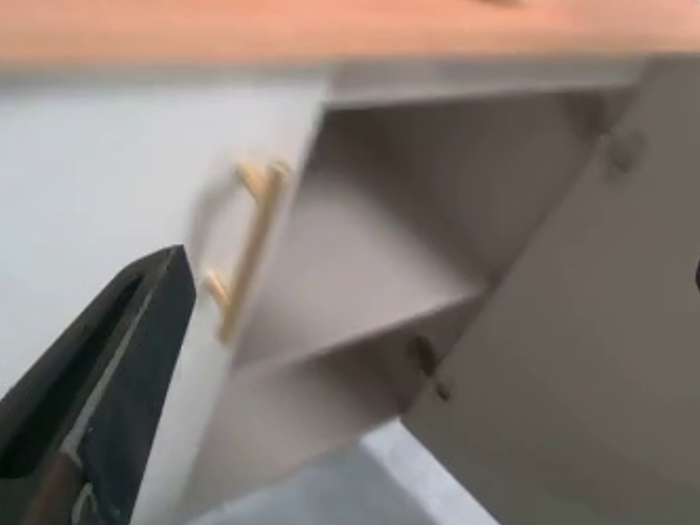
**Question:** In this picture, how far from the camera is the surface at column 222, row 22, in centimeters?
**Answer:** That's 26.3 centimeters.

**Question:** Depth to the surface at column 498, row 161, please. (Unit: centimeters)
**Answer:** I'd say 76.4 centimeters.

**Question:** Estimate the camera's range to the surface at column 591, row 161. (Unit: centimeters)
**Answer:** Roughly 66.7 centimeters from the viewpoint.

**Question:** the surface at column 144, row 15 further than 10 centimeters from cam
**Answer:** yes

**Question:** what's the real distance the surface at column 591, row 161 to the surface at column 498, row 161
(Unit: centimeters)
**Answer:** Straight line: 12.2 centimeters.

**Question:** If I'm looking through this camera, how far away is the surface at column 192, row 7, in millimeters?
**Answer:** That's 263 millimeters.

